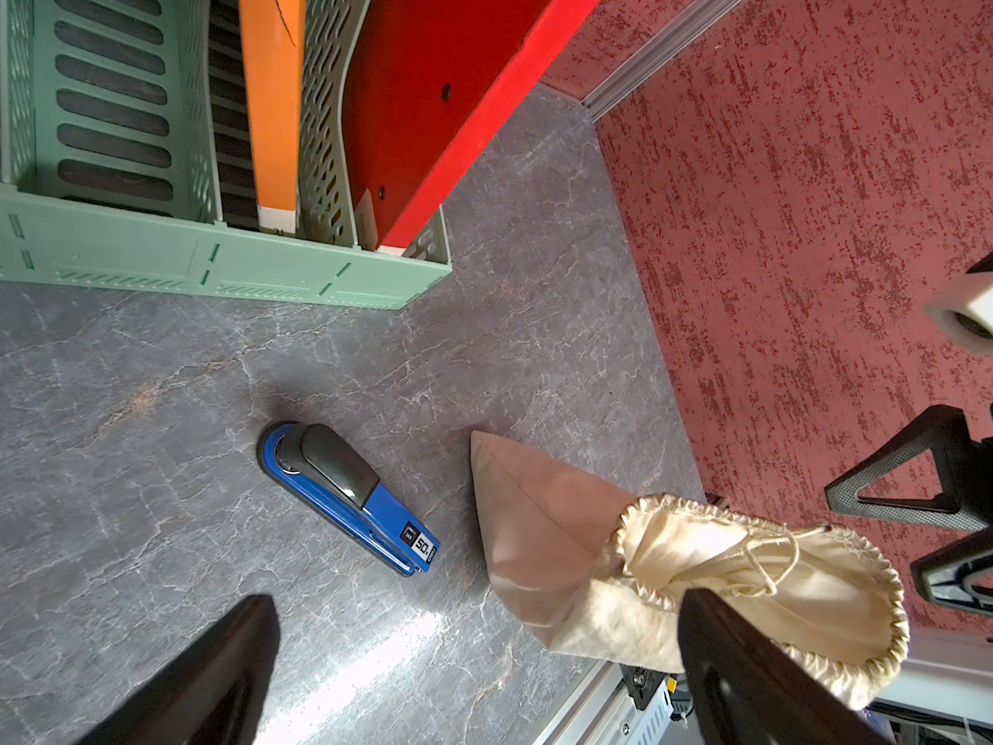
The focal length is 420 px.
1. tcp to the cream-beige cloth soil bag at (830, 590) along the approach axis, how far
about 0.084 metres
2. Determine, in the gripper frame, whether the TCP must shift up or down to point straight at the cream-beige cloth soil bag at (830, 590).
down
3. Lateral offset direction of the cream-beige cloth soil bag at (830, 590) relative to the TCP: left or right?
right
